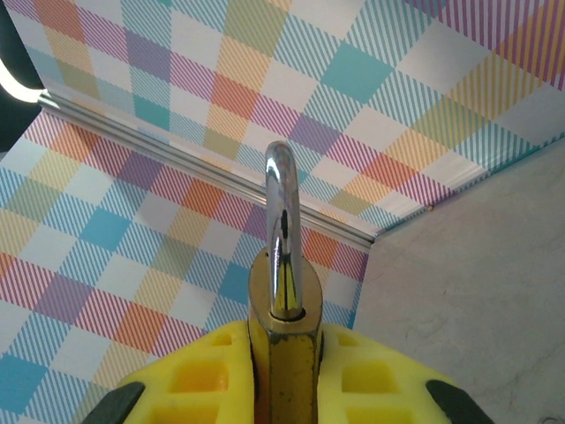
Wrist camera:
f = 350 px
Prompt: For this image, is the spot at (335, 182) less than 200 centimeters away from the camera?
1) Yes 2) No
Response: 1)

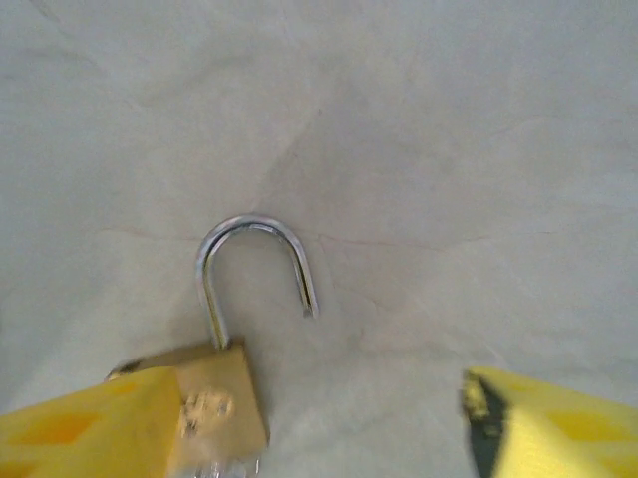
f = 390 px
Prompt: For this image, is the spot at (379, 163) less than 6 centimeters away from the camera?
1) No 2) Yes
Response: 1)

